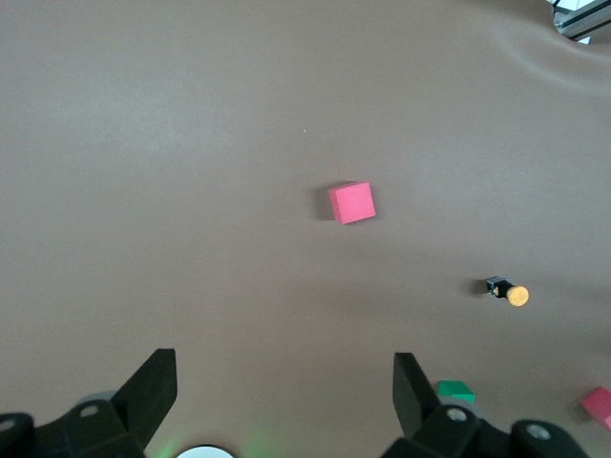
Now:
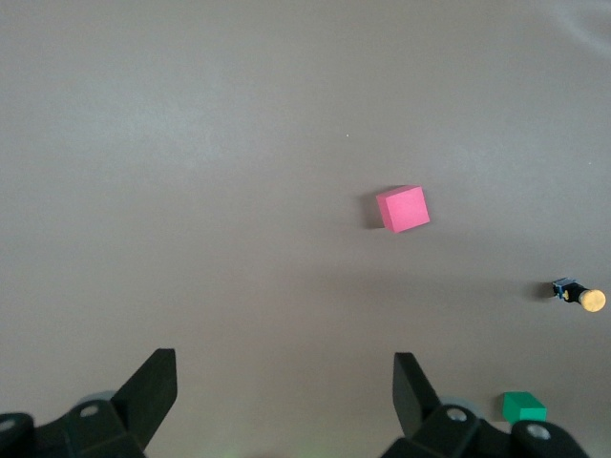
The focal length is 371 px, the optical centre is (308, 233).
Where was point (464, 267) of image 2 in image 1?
[407, 261]
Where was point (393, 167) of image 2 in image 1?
[346, 163]
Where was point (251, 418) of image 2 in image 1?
[199, 398]
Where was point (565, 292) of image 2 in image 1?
[496, 288]
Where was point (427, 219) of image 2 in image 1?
[373, 213]
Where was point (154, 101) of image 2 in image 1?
[118, 84]
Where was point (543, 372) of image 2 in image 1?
[475, 362]
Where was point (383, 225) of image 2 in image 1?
[333, 217]
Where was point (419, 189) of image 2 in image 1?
[367, 185]
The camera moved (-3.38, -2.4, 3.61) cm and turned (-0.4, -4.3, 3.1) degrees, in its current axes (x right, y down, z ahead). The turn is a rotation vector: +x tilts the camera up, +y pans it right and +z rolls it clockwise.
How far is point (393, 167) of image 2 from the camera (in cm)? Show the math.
Same point in image 1: (346, 163)
Lens distortion: small
Corrected for the turn = (346, 163) rotated by (0.4, 4.3, -3.1) degrees = (370, 157)
Shift in x = 370 − 393 = -23 px
Pixels from centre = 370 − 308 = 62 px
Depth = (focal length × move right − pixels from centre × move ahead) / shift = (371 × (-3.38) − 62 × 3.61) / (-23) = (-1253.98 − 223.82) / (-23) = -1477.8 / (-23) = 64.3 cm
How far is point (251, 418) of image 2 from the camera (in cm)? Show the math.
Same point in image 1: (199, 398)
Lens distortion: small
Corrected for the turn = (199, 398) rotated by (0.4, 4.3, -3.1) degrees = (238, 397)
Shift in y = 397 − 418 = -21 px
Pixels from centre = 397 − 233 = 164 px
Depth = (focal length × move down − pixels from centre × move ahead) / shift = (371 × (-2.4) − 164 × 3.61) / (-21) = (-890.4 − 592.04) / (-21) = -1482.44 / (-21) = 70.6 cm
